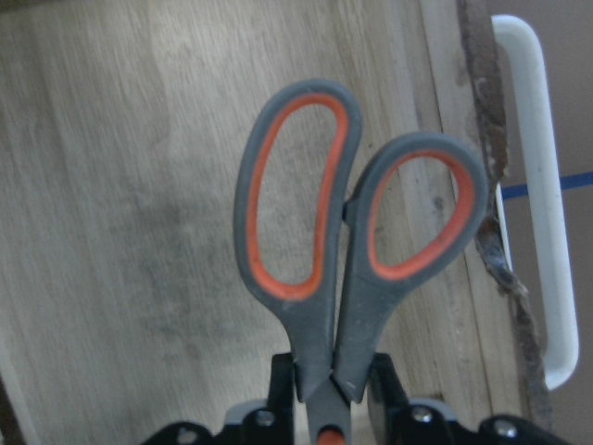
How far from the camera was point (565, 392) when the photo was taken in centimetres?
35.1

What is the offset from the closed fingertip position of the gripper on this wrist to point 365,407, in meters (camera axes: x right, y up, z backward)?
(0.024, -0.041, -0.070)

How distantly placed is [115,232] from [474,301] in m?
0.169

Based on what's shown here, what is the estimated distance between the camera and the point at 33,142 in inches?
7.82

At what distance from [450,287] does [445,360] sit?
43 mm

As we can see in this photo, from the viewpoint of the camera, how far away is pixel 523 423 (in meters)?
0.105

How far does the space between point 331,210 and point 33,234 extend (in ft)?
0.502

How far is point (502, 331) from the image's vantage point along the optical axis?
0.555 feet

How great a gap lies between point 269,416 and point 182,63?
15.9 centimetres

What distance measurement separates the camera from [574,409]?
353 mm

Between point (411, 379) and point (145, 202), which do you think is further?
point (411, 379)

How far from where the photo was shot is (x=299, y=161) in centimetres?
21.0

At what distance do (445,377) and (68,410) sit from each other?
0.638 ft

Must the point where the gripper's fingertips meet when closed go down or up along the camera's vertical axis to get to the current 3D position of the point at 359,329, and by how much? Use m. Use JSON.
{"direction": "up", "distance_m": 0.023}

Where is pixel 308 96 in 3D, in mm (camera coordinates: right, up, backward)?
(3, 39, -131)

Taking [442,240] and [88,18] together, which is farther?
[88,18]

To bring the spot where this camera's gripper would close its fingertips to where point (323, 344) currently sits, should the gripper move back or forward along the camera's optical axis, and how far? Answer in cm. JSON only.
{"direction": "back", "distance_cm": 1.8}

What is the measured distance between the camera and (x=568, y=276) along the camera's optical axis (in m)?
0.190

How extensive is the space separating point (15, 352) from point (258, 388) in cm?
12.2

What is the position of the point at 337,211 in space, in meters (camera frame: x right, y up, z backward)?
(0.013, 0.004, -0.135)

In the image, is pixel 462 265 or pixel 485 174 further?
pixel 462 265

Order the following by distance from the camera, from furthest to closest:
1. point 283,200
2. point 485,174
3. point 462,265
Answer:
1. point 283,200
2. point 462,265
3. point 485,174

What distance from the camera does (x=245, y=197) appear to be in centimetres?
13.9

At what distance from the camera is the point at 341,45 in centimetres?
20.4

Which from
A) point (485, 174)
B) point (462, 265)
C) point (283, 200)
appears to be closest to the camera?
point (485, 174)

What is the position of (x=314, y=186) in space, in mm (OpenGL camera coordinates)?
(8, 18, -212)

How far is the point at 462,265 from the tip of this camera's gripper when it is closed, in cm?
7.7
